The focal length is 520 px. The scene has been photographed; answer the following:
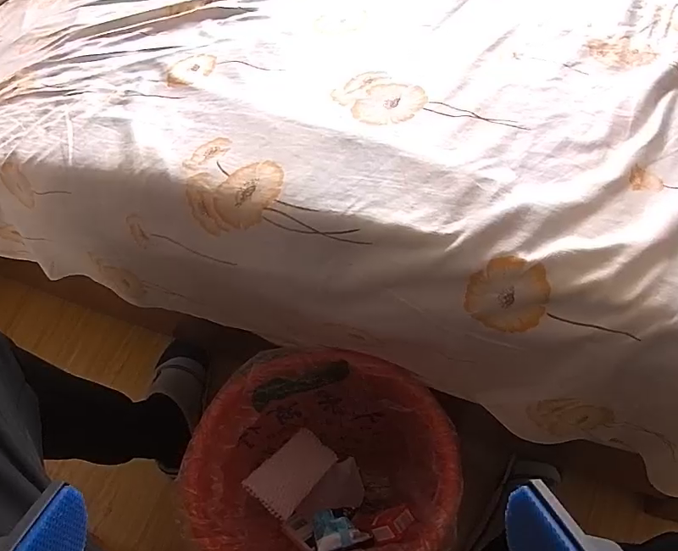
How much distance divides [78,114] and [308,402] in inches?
18.46

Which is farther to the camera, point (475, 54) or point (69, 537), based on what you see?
point (475, 54)

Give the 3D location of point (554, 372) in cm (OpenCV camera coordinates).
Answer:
(18.6, 7.8, 41.5)

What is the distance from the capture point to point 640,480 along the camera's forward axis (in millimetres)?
708

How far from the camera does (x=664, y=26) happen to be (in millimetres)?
543

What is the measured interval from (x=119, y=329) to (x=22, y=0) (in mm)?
861

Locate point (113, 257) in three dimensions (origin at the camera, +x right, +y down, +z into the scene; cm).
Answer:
(-27.6, -2.8, 60.5)

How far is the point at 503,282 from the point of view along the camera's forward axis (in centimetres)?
37.1

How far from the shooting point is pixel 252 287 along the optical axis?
0.514 m

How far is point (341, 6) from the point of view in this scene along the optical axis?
61.7 centimetres

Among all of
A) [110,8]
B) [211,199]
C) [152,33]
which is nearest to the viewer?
[211,199]

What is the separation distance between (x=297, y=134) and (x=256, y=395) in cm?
30.8

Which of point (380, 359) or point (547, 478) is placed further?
point (547, 478)

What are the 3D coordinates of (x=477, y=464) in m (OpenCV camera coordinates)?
(0.224, 0.291, 0.768)

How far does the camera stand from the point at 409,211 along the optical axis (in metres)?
0.397

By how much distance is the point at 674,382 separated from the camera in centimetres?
35.6

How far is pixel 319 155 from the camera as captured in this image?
44.6 cm

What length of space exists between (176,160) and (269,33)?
23.9cm

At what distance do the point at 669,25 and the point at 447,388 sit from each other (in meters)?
0.576

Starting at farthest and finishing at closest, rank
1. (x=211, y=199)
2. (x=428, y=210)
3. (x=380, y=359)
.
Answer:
1. (x=380, y=359)
2. (x=211, y=199)
3. (x=428, y=210)

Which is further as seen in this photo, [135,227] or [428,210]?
[135,227]

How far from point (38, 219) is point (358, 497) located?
575 millimetres

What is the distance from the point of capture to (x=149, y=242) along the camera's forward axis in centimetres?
52.7
